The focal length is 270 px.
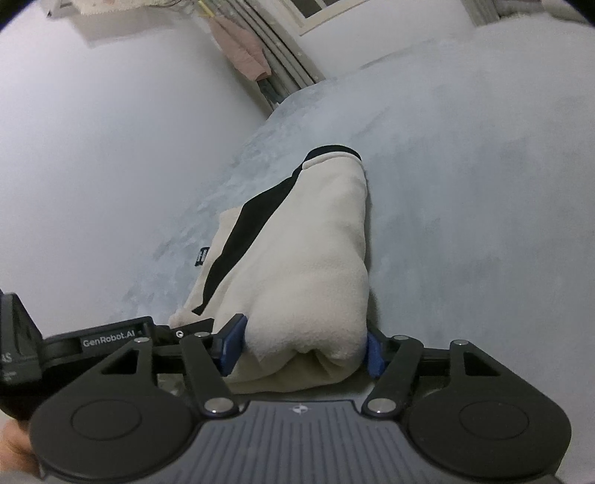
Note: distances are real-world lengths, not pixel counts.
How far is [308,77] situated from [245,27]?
0.69m

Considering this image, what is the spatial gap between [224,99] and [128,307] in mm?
1925

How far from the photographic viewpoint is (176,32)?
58.51 inches

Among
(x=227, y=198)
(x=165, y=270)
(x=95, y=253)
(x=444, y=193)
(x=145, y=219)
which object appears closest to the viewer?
(x=444, y=193)

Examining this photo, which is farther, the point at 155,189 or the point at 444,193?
the point at 155,189

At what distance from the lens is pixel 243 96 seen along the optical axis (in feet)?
6.61

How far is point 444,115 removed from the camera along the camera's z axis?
0.26 m

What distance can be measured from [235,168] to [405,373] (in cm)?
70.6

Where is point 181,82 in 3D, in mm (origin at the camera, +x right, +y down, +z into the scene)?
(-809, -1186, 1493)

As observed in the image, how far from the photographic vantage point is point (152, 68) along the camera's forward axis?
51.05 inches

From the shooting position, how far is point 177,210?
135.4 cm

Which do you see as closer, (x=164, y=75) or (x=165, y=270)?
(x=165, y=270)

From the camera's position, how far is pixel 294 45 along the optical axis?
1748 mm

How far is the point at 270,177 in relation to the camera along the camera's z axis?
17.58 inches

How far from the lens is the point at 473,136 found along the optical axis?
0.20 metres

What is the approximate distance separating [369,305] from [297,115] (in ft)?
2.62

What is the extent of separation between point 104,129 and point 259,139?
92.9 centimetres

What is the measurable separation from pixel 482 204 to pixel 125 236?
1316 mm

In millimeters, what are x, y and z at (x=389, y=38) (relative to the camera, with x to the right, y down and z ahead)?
(704, -1696, 1580)

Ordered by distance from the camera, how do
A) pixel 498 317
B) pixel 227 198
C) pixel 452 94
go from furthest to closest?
pixel 227 198, pixel 452 94, pixel 498 317

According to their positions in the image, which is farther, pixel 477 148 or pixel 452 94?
pixel 452 94

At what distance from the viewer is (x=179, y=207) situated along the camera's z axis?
1.37 meters

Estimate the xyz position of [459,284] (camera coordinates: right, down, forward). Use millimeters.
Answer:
(81, 14, 123)
